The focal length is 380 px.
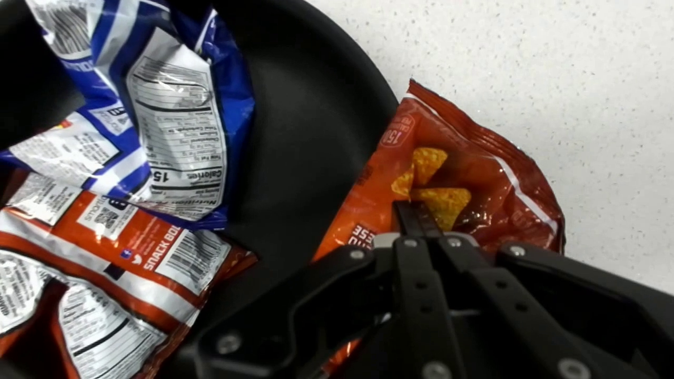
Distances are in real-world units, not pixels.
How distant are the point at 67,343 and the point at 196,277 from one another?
0.241ft

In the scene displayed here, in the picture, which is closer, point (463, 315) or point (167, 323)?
point (463, 315)

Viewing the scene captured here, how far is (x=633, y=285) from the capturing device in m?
0.100

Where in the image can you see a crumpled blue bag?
(179, 116)

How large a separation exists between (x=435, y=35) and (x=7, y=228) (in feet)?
0.976

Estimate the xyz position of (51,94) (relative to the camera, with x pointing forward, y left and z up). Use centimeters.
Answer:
(23.9, 17.9, 5.6)

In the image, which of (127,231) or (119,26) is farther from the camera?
(127,231)

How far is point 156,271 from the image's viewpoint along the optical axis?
0.241 metres

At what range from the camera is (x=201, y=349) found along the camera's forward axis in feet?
0.271

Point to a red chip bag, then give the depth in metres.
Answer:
(500,184), 0.164 metres

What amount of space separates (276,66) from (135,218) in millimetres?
137

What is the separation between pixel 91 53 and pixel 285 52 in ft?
0.376

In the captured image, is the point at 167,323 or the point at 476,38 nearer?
the point at 167,323

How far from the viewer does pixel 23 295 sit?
0.212m

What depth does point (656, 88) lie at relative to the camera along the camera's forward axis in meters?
0.332

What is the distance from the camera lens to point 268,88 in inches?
10.61

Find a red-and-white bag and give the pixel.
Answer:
(152, 263)

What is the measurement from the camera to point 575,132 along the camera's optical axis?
1.064 ft

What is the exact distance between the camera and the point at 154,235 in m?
0.249

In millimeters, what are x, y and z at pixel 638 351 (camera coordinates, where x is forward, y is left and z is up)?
(92, -71, -40)
